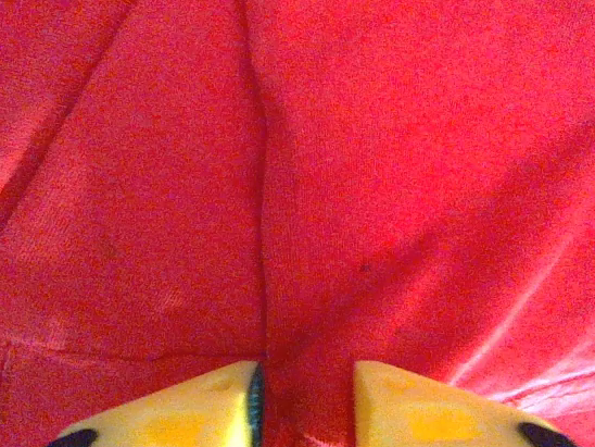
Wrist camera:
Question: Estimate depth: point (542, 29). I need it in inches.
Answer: It's about 4.0 inches away.

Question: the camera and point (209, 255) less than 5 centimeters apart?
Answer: No

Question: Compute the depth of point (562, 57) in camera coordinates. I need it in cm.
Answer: 10.4 centimeters or so.

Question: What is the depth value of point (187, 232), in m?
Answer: Maybe 0.094 meters.

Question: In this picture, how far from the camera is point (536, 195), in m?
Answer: 0.103 meters from the camera.

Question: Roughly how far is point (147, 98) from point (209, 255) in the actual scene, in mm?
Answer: Roughly 35 millimeters in a straight line.

